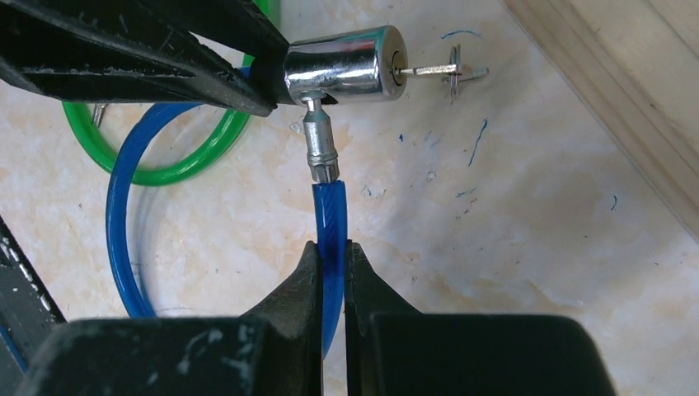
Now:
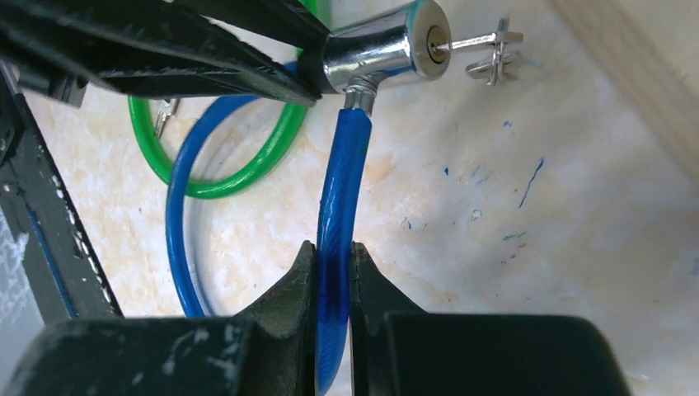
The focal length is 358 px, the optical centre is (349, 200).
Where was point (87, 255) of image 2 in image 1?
[17, 262]
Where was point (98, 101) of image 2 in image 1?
[19, 92]
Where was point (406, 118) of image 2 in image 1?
hidden
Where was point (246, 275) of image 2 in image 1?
[207, 261]
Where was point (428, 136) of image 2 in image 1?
[381, 106]
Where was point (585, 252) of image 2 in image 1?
[527, 200]
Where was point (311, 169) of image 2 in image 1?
[269, 146]
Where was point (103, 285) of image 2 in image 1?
[40, 292]
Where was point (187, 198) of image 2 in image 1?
[135, 188]
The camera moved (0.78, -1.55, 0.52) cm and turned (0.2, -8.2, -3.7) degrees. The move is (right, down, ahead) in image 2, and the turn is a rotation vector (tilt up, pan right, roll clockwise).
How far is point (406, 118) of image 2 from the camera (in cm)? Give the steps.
Match in image 1: hidden, so can't triangulate
Estimated depth ≈ 18.9 cm
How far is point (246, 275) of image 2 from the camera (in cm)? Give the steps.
Match in image 1: (207, 261)
Lens distortion: small
Without the rotation = (207, 261) rotated by (-0.2, 8.2, 3.7) degrees = (260, 252)
Parallax in y = 252 - 275 = -23 px
Pixels from centre = 252 - 200 = 52 px
Depth = (focal length · move down - pixels from centre · move ahead) / parallax = (358 · (-1.55) - 52 · 0.52) / (-23) = (-554.9 - 27.04) / (-23) = -581.94 / (-23) = 25.3 cm
